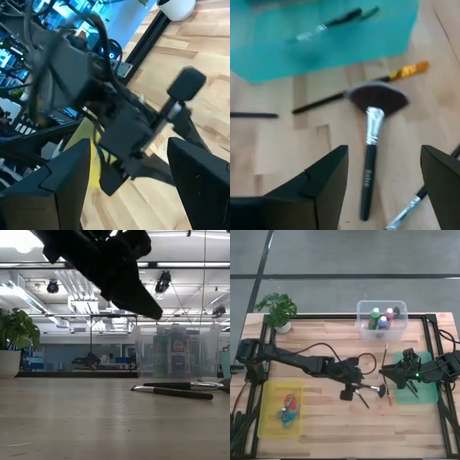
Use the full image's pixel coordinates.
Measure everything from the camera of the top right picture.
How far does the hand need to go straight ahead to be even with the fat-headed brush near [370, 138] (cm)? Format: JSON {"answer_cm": 10.9}
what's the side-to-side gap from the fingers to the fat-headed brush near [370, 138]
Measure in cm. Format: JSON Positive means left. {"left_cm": 0.6}
